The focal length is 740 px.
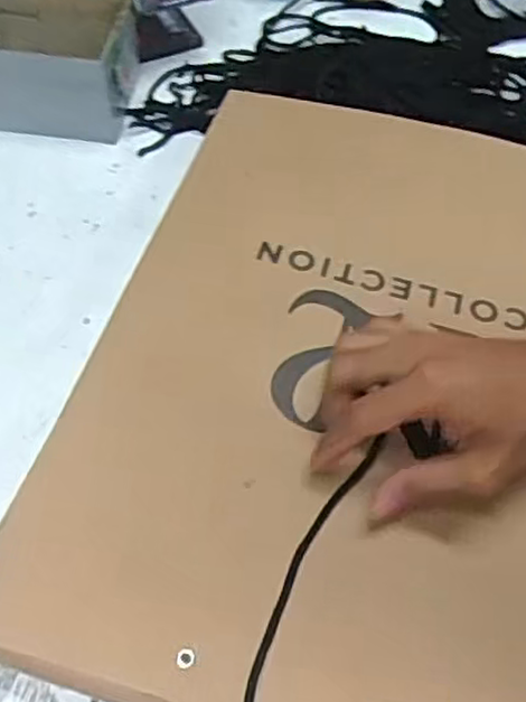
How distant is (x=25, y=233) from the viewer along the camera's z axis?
0.57m

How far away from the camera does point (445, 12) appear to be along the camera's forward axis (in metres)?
0.75

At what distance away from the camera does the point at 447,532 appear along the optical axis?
410mm

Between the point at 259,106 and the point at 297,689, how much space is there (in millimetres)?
431

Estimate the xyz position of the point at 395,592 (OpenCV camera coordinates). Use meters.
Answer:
(0.069, 0.125, 0.391)

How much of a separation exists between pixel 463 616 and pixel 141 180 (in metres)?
0.41

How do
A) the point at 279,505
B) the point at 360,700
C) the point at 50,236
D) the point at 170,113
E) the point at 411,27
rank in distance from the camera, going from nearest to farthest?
the point at 360,700 → the point at 279,505 → the point at 50,236 → the point at 170,113 → the point at 411,27

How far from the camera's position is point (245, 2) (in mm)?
761

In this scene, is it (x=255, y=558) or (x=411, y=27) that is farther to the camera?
(x=411, y=27)

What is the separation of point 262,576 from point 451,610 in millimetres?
98

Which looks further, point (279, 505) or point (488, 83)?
point (488, 83)

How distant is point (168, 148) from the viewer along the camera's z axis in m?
0.63

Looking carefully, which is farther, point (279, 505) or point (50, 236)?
point (50, 236)

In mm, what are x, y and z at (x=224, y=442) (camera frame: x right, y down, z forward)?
(-22, 53, 436)

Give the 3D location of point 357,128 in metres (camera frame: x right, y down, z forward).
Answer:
(0.077, -0.181, 0.588)

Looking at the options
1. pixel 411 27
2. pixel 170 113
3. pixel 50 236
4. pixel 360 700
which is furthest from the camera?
pixel 411 27

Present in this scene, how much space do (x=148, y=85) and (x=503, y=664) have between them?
0.53m

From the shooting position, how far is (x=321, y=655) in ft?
1.23

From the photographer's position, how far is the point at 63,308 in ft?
1.76

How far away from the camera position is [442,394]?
1.187ft

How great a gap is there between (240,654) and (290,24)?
0.59 meters

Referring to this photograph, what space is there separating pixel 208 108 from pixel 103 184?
0.12 meters

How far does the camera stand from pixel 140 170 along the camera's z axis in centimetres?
61.8
